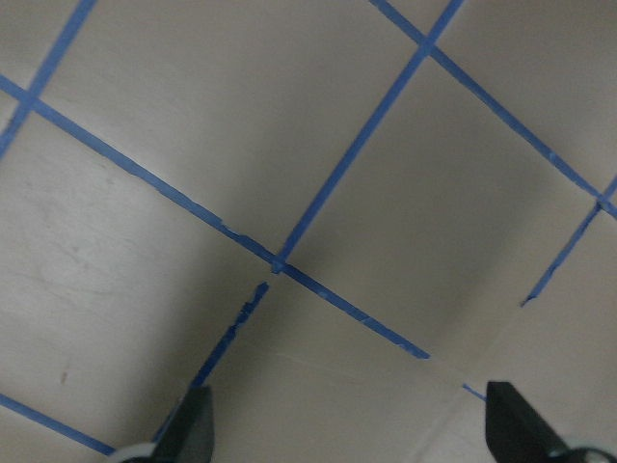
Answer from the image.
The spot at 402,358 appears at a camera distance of 0.457 metres.
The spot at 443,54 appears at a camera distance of 0.406 metres.
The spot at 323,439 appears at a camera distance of 0.459 metres.
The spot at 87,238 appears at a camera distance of 0.382 metres.
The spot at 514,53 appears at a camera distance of 0.417 metres.
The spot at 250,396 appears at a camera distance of 0.436 metres.
